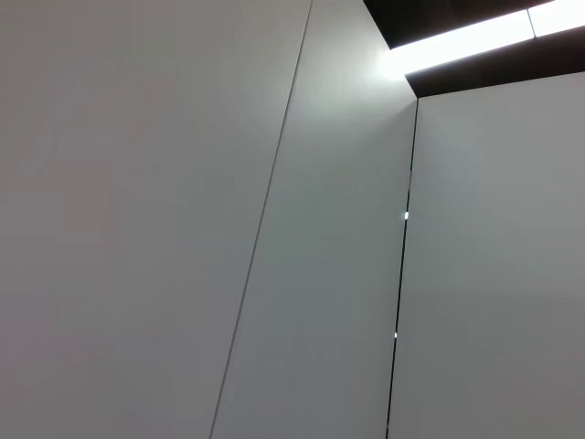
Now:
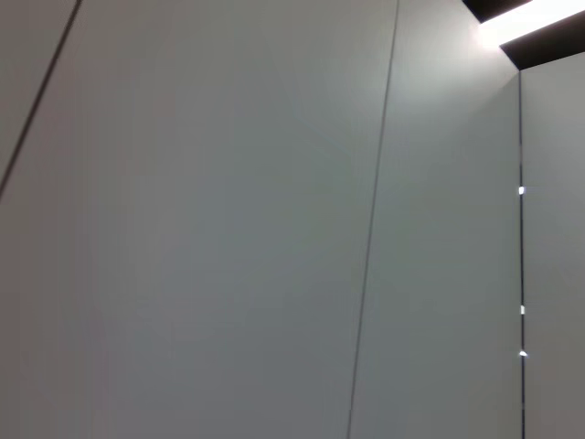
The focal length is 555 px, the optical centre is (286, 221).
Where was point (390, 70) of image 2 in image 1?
[297, 76]
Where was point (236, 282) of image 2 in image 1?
[94, 291]
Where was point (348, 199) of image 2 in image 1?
[238, 207]
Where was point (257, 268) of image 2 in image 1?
[123, 276]
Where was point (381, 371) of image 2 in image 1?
[253, 396]
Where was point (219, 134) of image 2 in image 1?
[94, 114]
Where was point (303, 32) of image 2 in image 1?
[208, 16]
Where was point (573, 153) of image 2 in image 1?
[458, 185]
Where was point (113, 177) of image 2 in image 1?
out of view
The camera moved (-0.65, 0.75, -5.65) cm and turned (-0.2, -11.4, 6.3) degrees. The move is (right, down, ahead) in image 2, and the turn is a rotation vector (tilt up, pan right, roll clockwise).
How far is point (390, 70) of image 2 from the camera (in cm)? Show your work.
In image 1: (297, 76)
Lens distortion: small
Without the rotation = (297, 76) rotated by (0.2, 11.4, -6.3) degrees = (393, 64)
Disparity in y = 64 − 70 = -6 px, too small to triangulate
Estimated depth ≈ 74.8 cm
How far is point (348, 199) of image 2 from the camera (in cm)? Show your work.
In image 1: (238, 207)
Lens distortion: small
Without the rotation = (238, 207) rotated by (0.2, 11.4, -6.3) degrees = (347, 204)
Disparity in y = 204 − 199 = 5 px, too small to triangulate
Estimated depth ≈ 63.7 cm
